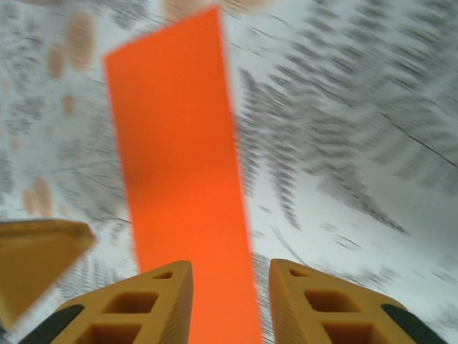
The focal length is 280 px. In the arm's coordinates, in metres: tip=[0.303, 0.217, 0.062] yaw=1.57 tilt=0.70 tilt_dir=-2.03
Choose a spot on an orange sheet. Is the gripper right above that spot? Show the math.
Orange sheet: at (174, 120)
Where the gripper would land: (293, 230)
Gap right in the image: about -0.075 m
Gap up in the image: about 0.052 m
Image right, in the arm's axes = (cos(yaw), sin(yaw)) = (cos(1.57), sin(1.57)) = (0.001, 1.000)
Image up, in the arm's axes = (-sin(yaw), cos(yaw)) = (-1.000, 0.001)
Move = gap right * image right + gap up * image up = -0.075 * (0.001, 1.000) + 0.052 * (-1.000, 0.001) = (-0.052, -0.075) m
New position = tip + move = (0.303, 0.217) + (-0.052, -0.075) = (0.251, 0.142) m
Distance to move = sqrt((-0.052)^2 + (-0.075)^2) = 0.091 m
Lined up (within 0.02 m)? 0.091 >= 0.02, so no
